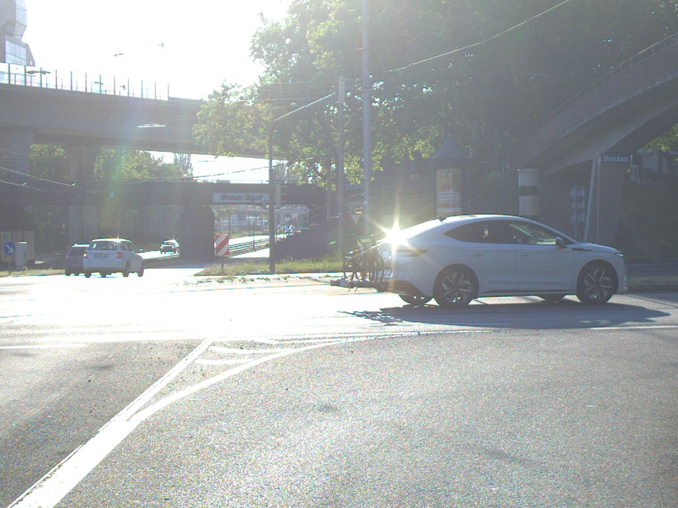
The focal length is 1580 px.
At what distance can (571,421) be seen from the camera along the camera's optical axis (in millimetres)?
12378

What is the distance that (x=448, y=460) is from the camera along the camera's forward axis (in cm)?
1025

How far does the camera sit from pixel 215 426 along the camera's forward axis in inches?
465

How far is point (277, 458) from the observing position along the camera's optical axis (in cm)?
1033

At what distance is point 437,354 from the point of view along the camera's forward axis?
60.2ft

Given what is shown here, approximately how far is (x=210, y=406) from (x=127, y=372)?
3395mm

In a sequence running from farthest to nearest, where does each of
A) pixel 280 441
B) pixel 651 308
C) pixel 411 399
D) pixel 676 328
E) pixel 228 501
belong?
1. pixel 651 308
2. pixel 676 328
3. pixel 411 399
4. pixel 280 441
5. pixel 228 501

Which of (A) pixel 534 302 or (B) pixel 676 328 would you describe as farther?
(A) pixel 534 302

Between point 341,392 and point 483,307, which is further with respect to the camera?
point 483,307

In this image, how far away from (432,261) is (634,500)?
1793 centimetres

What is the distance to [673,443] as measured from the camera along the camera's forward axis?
1126 cm

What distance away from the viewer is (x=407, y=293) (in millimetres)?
26638

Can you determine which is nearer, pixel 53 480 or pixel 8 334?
pixel 53 480

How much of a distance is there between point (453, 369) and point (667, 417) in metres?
4.12

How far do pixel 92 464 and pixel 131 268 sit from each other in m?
49.7

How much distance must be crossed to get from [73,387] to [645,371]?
5.85 metres

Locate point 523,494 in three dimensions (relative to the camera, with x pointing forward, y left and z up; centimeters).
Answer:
(909, -106, -138)

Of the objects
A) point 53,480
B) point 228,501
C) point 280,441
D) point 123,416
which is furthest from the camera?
point 123,416

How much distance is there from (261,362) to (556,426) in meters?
5.89

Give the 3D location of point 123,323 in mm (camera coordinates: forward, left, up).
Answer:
(23663, 3221, -1034)

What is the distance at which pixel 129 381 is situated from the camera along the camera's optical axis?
15.3 metres

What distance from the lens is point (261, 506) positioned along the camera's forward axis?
8654 mm

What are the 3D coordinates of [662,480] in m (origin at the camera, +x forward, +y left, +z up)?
(9.54, -1.96, -1.37)
